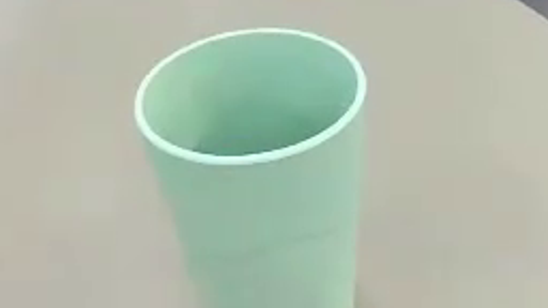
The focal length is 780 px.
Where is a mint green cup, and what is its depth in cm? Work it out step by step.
Location: (251, 112)
Endpoints: (173, 209), (359, 215)
Size in the image = √((359 − 173)² + (215 − 209)²) = 186 px
Actual size ≈ 7.2 cm
Distance from the camera = focal length × actual size / size in the image = 780 × 7.2 / 186 = 30.2 cm
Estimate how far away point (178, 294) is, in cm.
42.1
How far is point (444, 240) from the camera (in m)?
0.442
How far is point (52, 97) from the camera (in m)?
0.579
